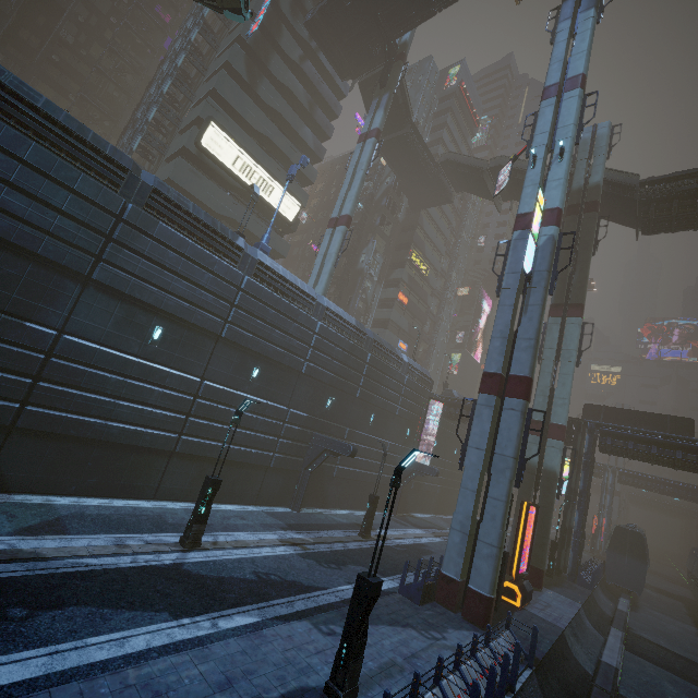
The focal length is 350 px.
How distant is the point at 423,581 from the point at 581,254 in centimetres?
2557

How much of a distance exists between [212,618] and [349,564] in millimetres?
8175

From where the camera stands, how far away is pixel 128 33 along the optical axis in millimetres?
46844

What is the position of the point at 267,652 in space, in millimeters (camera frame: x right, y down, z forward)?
(-1979, 7398, 8500)

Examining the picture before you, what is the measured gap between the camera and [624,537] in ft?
100

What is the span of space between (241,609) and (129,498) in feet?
29.0

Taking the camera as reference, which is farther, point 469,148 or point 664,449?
point 469,148

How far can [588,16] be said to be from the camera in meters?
20.8

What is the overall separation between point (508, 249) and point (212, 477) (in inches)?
711

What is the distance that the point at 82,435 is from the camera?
45.8 ft

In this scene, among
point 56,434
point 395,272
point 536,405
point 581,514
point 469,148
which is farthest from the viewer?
point 469,148

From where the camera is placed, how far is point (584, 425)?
30609mm

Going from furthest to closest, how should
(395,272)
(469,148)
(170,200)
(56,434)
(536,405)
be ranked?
(469,148) > (395,272) > (536,405) > (170,200) > (56,434)

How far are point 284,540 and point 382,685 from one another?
867 centimetres

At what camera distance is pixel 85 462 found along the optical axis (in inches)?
562

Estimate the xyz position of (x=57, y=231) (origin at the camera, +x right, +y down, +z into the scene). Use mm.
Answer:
(-10821, -4349, 12945)

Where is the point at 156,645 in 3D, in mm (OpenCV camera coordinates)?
(-4225, 6499, 7660)

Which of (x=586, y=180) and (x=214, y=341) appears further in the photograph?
(x=586, y=180)

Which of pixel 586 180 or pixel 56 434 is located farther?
pixel 586 180

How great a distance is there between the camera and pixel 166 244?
52.0 feet

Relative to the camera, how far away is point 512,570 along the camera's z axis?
1739 centimetres

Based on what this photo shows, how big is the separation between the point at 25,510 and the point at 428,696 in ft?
44.0

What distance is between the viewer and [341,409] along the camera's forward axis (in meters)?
25.8
